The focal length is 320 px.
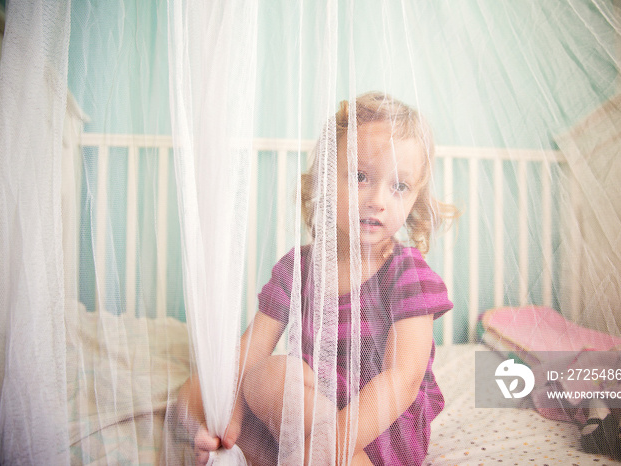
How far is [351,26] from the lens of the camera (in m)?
0.52

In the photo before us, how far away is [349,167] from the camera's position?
491mm

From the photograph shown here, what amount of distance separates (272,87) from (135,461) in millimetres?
617

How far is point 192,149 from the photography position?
0.49 meters

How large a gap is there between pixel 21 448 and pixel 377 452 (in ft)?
1.67

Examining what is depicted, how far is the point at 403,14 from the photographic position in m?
0.54

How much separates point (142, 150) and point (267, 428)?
1.63 feet

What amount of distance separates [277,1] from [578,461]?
871 mm

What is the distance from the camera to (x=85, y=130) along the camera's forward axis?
0.54 meters

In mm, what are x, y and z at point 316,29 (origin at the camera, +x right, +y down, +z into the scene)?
(10, -334, 526)

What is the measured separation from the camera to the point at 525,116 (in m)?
0.53

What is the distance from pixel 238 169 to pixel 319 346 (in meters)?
0.29

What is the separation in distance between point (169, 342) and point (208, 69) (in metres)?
0.44

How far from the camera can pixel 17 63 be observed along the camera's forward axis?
52cm

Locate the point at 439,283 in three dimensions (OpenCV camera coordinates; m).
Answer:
(0.21, 0.08, 0.52)

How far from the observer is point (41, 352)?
48cm

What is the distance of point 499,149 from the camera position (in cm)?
53

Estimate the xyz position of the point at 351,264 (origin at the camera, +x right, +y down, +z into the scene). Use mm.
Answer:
(64, 48, 494)
